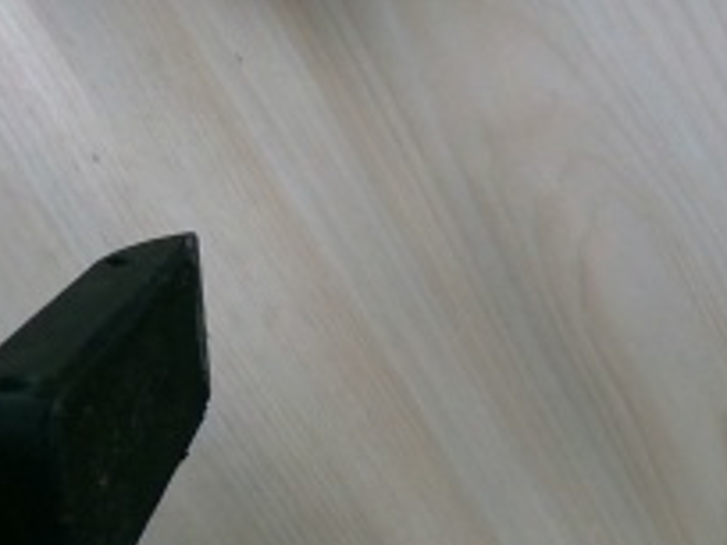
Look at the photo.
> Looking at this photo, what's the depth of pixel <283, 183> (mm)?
196
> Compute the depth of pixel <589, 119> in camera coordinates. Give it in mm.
191
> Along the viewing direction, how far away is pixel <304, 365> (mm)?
204
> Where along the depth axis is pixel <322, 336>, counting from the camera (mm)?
202
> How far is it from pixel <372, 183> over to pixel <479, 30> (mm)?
47
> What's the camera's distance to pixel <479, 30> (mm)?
188
